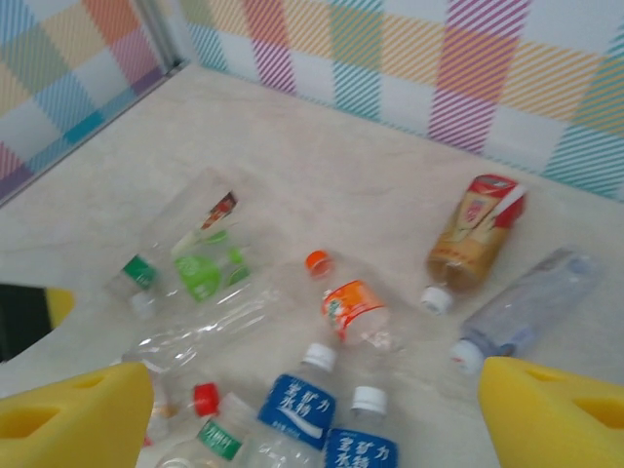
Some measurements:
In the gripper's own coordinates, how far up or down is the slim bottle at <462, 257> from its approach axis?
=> 4.9 inches down
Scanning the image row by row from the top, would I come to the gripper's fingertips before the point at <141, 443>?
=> yes
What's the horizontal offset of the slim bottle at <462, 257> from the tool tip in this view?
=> 6.3 inches to the right
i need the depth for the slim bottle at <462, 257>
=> approx. 15.8 inches
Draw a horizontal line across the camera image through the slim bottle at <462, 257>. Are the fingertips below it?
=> yes
